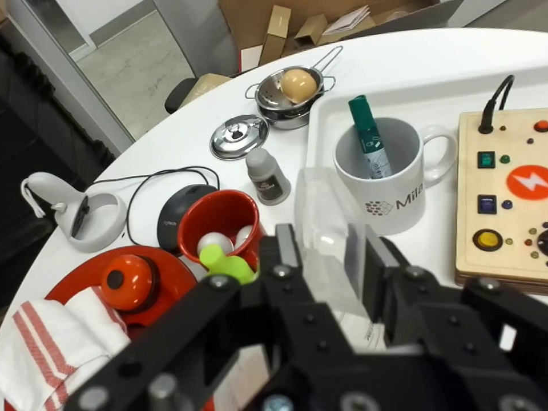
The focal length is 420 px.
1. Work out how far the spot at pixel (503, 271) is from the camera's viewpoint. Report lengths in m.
Close to 0.374 metres.
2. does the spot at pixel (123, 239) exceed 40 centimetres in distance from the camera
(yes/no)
Yes.
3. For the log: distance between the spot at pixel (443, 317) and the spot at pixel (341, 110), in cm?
Looks like 50.3 centimetres.
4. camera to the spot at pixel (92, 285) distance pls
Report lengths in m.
Its depth is about 0.506 metres.
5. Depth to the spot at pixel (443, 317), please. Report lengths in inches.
It's roughly 4.0 inches from the lens.
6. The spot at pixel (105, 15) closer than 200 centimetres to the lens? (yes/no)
No.
